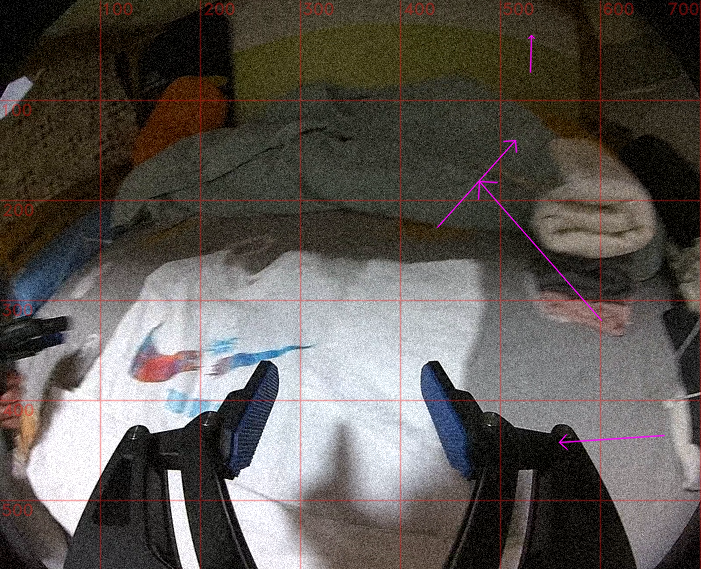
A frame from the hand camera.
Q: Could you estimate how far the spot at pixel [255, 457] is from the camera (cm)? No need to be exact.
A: 16
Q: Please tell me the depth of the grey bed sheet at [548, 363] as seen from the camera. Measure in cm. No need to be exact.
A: 20
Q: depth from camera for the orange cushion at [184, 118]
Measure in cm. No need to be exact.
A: 69
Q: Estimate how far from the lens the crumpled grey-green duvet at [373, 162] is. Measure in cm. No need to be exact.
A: 45
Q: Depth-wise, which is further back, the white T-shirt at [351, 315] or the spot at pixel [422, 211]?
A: spot at pixel [422, 211]
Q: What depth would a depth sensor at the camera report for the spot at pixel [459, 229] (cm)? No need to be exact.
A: 41
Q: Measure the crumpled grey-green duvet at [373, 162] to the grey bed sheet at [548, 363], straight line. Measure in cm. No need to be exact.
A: 43
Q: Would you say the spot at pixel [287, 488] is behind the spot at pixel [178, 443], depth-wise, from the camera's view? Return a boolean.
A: True
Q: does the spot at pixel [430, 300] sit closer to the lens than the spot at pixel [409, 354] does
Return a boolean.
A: False
